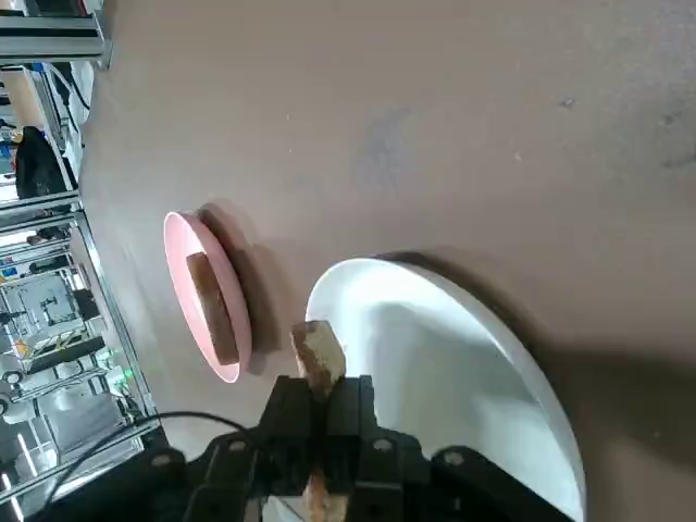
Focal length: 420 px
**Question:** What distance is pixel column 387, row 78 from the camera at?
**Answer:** Approximately 7.4 inches

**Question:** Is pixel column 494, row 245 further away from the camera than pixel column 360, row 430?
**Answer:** Yes

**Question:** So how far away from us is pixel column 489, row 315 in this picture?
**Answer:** Approximately 6.5 inches

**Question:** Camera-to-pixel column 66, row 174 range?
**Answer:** Approximately 84.1 inches

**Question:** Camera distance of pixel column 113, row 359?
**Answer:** Approximately 133.6 inches

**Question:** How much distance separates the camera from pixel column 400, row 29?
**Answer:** Approximately 6.8 inches

